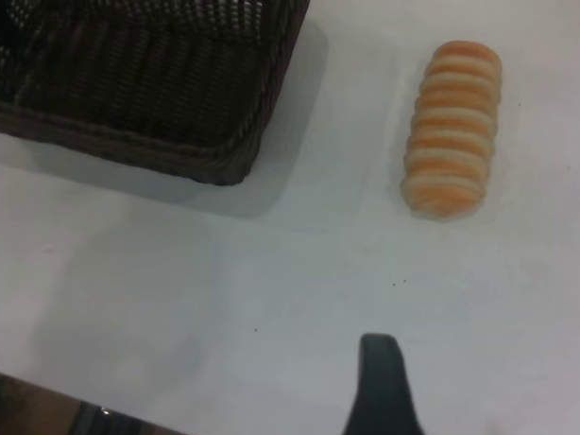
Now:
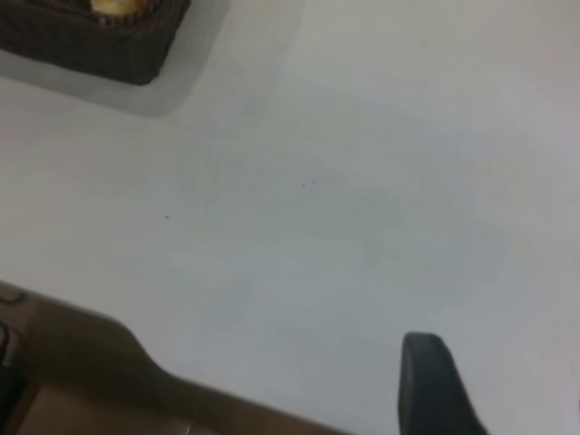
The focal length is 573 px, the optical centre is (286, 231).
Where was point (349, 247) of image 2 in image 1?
[449, 354]
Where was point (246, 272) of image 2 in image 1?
[339, 388]
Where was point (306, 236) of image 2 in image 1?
[401, 344]
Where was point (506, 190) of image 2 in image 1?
out of view
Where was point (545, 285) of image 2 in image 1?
out of view
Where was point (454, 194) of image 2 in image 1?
[567, 283]
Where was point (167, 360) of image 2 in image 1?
out of view
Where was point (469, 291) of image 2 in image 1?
out of view
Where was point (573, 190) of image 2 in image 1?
out of view
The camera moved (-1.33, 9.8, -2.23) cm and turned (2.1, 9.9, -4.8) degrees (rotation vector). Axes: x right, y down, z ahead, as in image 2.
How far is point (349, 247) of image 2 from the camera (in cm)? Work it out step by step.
Same point in image 1: (449, 354)
Lens distortion: small
With the camera's turn undone = (449, 354) rotated by (-2.1, -9.9, 4.8) degrees = (336, 381)
Parallax in y = 381 − 247 = 134 px
Pixels from centre = 381 − 231 = 150 px
Depth = (focal length × move down − pixels from centre × move ahead) ÷ parallax = (573 × 9.8 − 150 × (-2.23)) ÷ 134 = (5615.4 − (-334.5)) ÷ 134 = 5949.9 ÷ 134 = 44.4 cm
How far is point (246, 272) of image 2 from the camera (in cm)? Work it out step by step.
Same point in image 1: (339, 388)
Lens distortion: small
With the camera's turn undone = (339, 388) rotated by (-2.1, -9.9, 4.8) degrees = (225, 411)
Parallax in y = 411 − 272 = 139 px
Pixels from centre = 411 − 231 = 180 px
Depth = (focal length × move down − pixels from centre × move ahead) ÷ parallax = (573 × 9.8 − 180 × (-2.23)) ÷ 139 = (5615.4 − (-401.4)) ÷ 139 = 6016.8 ÷ 139 = 43.3 cm
